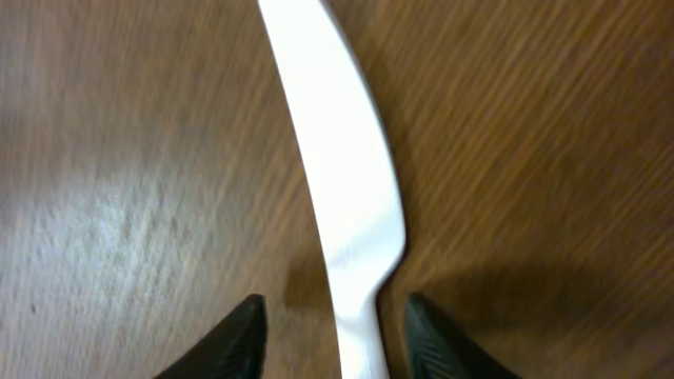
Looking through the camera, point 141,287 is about 11 centimetres away.
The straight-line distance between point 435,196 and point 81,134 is 10 centimetres.
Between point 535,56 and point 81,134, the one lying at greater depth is point 81,134.
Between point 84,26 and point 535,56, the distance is 11 centimetres.
